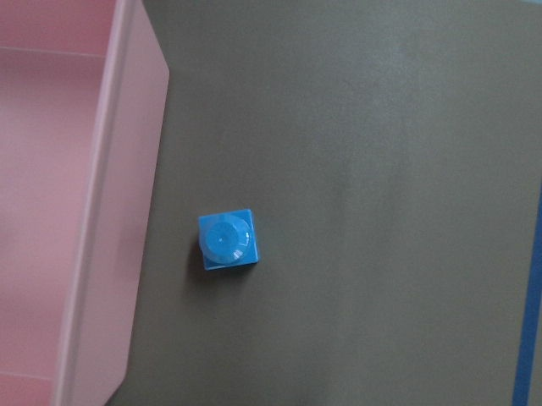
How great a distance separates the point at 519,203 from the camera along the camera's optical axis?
0.265 m

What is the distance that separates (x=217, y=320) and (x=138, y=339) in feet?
0.173

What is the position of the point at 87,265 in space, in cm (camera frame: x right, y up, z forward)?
(-8.1, -2.8, 17.3)

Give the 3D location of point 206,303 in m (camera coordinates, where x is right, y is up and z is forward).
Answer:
(-0.043, -0.067, 0.258)

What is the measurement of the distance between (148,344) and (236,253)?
0.101 m

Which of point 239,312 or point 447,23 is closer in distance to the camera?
point 239,312

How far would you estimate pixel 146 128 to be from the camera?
0.776ft

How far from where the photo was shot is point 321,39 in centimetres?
28.0

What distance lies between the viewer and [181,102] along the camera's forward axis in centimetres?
27.5

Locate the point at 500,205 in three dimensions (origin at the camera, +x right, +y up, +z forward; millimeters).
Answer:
(154, -2, 265)

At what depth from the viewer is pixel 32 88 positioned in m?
0.275

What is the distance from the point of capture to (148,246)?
10.34 inches

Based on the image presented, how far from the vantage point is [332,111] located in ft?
0.898

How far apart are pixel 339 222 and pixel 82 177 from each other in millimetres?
177

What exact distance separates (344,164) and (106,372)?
19.2cm

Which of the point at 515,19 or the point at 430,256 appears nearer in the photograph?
the point at 430,256

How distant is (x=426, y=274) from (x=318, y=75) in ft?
0.508

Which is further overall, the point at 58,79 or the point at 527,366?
the point at 58,79

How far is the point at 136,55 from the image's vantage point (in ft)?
0.670

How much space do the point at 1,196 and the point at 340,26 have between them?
0.264 m

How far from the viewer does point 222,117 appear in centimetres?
27.3
